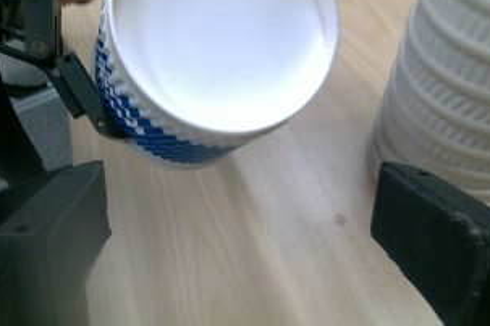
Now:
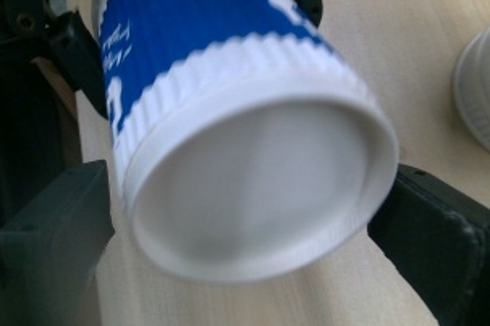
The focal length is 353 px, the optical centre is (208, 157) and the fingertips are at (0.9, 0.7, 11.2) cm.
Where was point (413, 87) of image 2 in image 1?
[340, 168]
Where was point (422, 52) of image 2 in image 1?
[341, 143]
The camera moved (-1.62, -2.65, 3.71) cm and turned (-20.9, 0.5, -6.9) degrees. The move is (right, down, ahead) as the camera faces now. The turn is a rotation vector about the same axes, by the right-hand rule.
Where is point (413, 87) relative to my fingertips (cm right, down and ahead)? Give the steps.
Match in image 1: (340, 168)
Lens distortion: small
Without the rotation = (340, 168) rotated by (20.9, -0.5, 6.9) degrees = (348, 52)
Disparity in x = 348 - 413 = -65 px
Pixels from centre = 348 - 208 = 140 px
Depth = (focal length · move right - pixels from centre · move ahead) / disparity = (353 · (-1.62) - 140 · 3.71) / (-65) = (-571.86 - 519.4) / (-65) = -1091.26 / (-65) = 16.8 cm
Right of the camera ≈ 9.9 cm
Down from the camera ≈ -3.4 cm
From the fingertips = (right, down, depth) - fingertips = (9.9, -3.4, 16.8) - (0.9, 0.7, 11.2) = (9.0, -4.1, 5.6) cm
If I closed now, would that point be between the fingertips? no
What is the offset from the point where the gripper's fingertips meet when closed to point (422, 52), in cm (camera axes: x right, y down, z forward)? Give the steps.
Match in image 1: (341, 143)
Lens distortion: small
Without the rotation = (341, 143) rotated by (20.9, -0.5, 6.9) degrees = (357, 25)
Disparity in x = 357 - 422 = -65 px
Pixels from centre = 357 - 208 = 149 px
Depth = (focal length · move right - pixels from centre · move ahead) / disparity = (353 · (-1.62) - 149 · 3.71) / (-65) = (-571.86 - 552.79) / (-65) = -1124.65 / (-65) = 17.3 cm
Right of the camera ≈ 10.7 cm
Down from the camera ≈ -5.2 cm
From the fingertips = (right, down, depth) - fingertips = (10.7, -5.2, 17.3) - (0.9, 0.7, 11.2) = (9.8, -5.9, 6.1) cm
If I closed now, would that point be between the fingertips? no
